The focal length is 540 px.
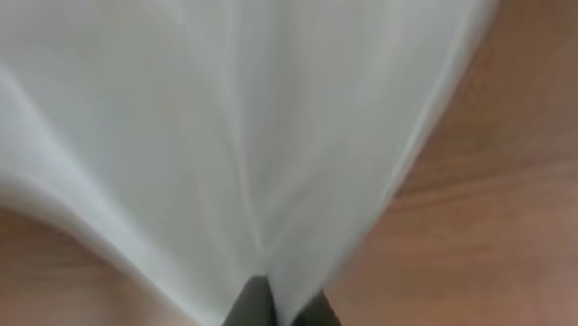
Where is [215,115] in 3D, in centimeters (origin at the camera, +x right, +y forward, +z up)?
(-4.8, 35.0, 3.1)

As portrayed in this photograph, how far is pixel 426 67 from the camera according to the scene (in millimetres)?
298

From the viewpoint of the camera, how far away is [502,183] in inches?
12.16

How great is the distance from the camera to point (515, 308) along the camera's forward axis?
33.4 cm

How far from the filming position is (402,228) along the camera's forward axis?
0.338 meters

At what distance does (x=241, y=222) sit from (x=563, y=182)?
0.200 meters

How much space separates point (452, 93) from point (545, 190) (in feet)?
0.243

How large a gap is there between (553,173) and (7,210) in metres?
0.405

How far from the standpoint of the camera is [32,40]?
0.373 m

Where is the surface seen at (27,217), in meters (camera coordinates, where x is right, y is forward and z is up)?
(-0.212, 0.439, -0.043)

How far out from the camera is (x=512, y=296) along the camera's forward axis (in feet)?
1.090

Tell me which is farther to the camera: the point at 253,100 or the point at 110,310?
the point at 110,310

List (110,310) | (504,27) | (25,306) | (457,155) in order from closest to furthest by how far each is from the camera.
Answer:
(504,27) → (457,155) → (110,310) → (25,306)

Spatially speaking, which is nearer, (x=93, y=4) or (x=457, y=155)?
(x=457, y=155)

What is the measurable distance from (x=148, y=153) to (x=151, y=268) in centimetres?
9.3

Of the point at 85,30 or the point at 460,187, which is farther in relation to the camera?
the point at 85,30

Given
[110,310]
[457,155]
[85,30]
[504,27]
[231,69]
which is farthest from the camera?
[110,310]

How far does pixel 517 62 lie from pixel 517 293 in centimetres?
13.9

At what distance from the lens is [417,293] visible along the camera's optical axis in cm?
35.1

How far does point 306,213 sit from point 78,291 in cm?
21.9

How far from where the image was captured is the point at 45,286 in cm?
46.1

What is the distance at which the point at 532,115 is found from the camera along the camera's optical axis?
0.953ft

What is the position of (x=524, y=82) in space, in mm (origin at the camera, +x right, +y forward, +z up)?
(125, 285, 43)
